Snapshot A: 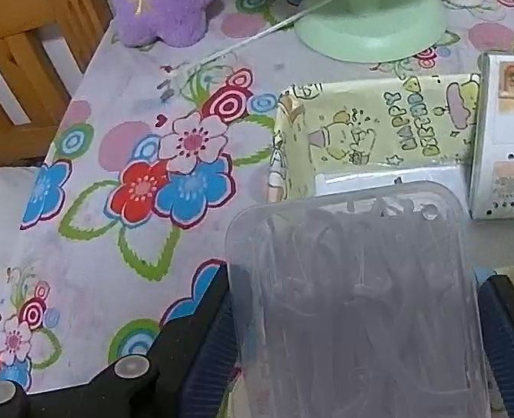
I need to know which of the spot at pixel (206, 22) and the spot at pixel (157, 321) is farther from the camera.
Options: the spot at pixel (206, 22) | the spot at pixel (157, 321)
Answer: the spot at pixel (206, 22)
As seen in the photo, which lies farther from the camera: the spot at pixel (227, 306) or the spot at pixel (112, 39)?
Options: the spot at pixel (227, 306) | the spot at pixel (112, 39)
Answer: the spot at pixel (112, 39)
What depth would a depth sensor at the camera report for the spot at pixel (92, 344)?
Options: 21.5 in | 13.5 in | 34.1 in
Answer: 13.5 in
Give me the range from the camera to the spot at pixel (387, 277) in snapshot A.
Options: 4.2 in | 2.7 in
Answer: 4.2 in
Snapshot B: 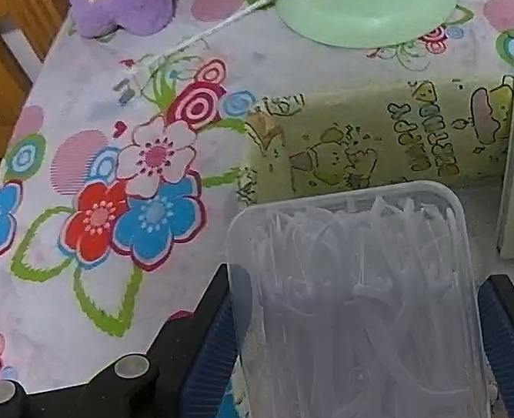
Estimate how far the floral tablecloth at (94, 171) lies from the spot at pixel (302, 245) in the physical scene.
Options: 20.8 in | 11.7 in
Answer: 11.7 in
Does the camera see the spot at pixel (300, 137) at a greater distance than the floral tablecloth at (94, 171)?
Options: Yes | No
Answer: No
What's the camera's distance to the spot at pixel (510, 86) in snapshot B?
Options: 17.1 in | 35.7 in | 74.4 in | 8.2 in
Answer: 8.2 in
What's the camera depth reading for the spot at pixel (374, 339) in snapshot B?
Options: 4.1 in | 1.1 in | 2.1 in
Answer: 4.1 in
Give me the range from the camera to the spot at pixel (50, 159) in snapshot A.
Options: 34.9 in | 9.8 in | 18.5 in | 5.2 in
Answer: 18.5 in
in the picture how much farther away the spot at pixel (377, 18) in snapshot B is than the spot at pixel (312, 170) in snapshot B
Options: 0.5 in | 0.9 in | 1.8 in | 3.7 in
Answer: 3.7 in
